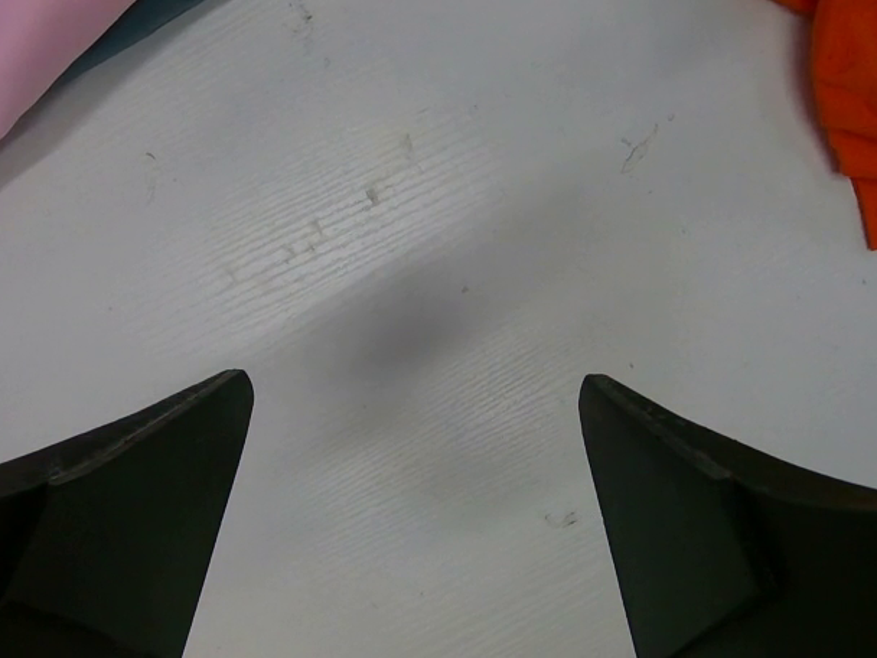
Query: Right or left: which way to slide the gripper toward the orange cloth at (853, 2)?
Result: right
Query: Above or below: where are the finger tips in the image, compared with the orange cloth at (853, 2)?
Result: below
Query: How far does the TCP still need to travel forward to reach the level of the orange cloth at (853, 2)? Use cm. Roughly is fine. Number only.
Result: 21
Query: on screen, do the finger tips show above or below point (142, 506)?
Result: above
